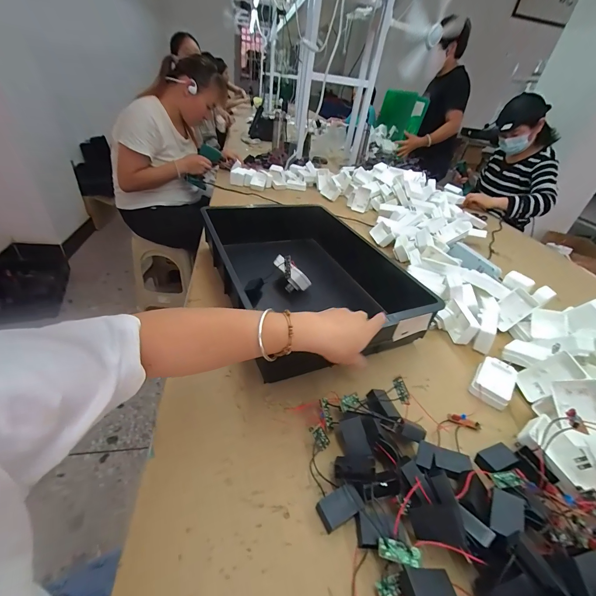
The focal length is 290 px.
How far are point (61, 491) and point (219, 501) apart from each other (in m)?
1.059

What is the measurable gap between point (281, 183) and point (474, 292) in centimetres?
93.4

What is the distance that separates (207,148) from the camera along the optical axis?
1299 mm

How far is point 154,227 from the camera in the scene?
136.2 cm

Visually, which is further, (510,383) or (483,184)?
(483,184)

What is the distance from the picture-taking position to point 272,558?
292 millimetres

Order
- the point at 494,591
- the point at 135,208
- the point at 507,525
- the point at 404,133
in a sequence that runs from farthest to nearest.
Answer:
the point at 404,133, the point at 135,208, the point at 507,525, the point at 494,591

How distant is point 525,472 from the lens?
1.232 feet

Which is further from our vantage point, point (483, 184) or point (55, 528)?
point (483, 184)

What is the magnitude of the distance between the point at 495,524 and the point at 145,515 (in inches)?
14.52

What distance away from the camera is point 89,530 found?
0.912m

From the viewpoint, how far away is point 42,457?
21.9 centimetres

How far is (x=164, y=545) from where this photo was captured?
0.287m

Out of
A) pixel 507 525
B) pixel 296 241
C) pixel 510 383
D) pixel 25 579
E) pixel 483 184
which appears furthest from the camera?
pixel 483 184

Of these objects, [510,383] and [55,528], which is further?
[55,528]

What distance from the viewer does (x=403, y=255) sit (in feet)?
2.776

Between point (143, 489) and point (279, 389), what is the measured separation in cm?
20.3

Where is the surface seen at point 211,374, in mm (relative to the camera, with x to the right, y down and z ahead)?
(-132, 117, 446)

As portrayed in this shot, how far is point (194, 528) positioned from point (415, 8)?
7.439ft

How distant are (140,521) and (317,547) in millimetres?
184

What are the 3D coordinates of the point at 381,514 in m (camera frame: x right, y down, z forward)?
(0.093, 0.241, 0.325)

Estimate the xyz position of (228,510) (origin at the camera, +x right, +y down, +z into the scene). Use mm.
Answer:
(-76, 232, 319)

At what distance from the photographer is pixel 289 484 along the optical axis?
34.5 centimetres
